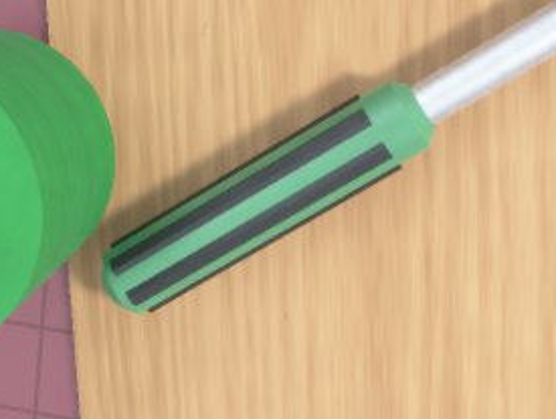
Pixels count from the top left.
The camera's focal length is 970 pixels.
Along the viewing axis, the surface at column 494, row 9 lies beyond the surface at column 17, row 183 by 1.4 in.
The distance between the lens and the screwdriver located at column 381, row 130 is 7.8 in.
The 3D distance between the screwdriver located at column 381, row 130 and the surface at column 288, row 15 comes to 1.4 in.
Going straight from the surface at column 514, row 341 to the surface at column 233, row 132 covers 3.1 in.
